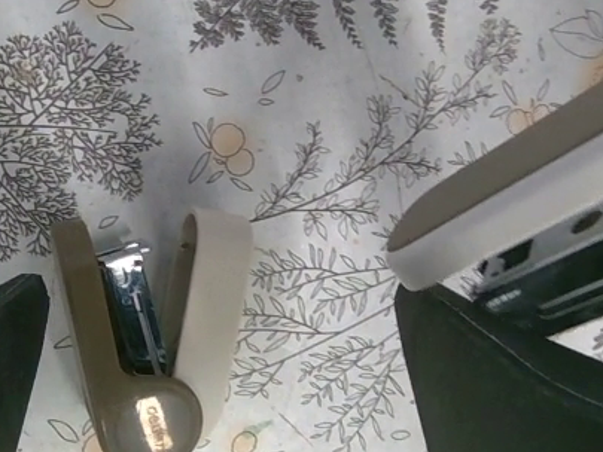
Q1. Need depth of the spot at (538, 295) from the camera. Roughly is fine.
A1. approx. 121 millimeters

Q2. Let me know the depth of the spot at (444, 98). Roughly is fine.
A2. approx. 213 millimeters

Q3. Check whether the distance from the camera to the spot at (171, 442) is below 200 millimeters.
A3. yes

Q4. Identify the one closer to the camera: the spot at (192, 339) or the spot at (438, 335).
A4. the spot at (438, 335)

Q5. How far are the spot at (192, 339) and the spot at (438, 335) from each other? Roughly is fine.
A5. approx. 65 millimeters

